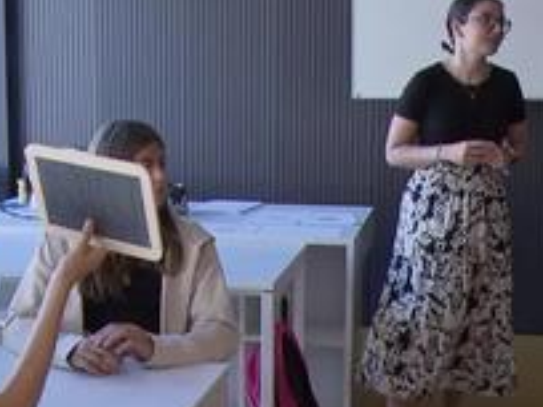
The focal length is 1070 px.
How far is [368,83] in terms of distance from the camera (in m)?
4.27

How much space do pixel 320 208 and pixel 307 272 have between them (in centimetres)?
39

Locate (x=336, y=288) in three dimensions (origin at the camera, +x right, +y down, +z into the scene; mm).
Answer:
(207, 274, 3456)

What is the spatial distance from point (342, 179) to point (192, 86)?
727 millimetres

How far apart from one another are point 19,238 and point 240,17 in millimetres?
1633

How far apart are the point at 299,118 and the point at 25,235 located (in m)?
1.57

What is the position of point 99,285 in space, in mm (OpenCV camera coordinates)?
(-314, 151, 1944)

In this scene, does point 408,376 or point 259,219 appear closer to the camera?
point 408,376

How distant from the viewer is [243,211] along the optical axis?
3709mm

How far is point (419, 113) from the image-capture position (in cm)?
294

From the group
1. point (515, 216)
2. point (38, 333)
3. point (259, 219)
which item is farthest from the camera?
point (515, 216)

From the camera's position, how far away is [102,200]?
157 centimetres

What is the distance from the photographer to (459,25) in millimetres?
2840

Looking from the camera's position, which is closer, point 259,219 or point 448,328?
point 448,328

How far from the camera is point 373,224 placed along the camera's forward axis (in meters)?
4.10

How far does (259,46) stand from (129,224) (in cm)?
288

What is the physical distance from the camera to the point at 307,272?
3.44 meters

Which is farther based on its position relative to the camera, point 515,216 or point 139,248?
point 515,216

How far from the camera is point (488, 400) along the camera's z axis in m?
3.64

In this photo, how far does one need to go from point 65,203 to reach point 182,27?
9.43ft

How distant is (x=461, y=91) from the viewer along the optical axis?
115 inches

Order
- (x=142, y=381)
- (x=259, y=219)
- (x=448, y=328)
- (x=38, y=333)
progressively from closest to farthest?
1. (x=38, y=333)
2. (x=142, y=381)
3. (x=448, y=328)
4. (x=259, y=219)

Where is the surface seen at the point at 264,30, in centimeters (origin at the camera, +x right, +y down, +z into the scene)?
(-3, -70, 436)
